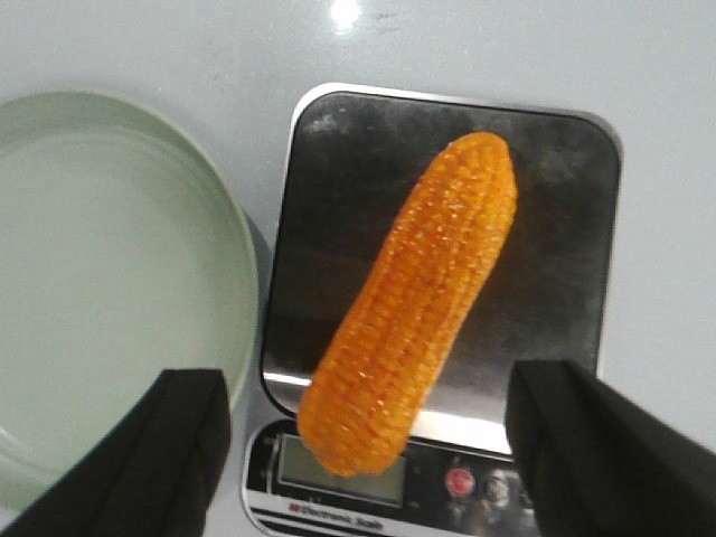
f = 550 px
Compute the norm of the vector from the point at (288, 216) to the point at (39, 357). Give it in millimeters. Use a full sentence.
The distance from the point at (288, 216) to the point at (39, 357) is 154 mm.
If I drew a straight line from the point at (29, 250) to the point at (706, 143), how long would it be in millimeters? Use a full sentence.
The direct distance between the point at (29, 250) and the point at (706, 143) works out to 339 mm.
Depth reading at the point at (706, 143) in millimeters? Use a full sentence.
In this image, the depth of the point at (706, 143) is roughly 262 mm.
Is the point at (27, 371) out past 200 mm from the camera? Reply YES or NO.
YES.
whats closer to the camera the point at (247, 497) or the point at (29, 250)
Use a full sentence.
Of the point at (247, 497) and the point at (29, 250), nearest the camera position is the point at (247, 497).
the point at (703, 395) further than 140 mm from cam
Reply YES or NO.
YES.
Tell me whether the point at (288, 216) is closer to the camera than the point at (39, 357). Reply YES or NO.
YES.
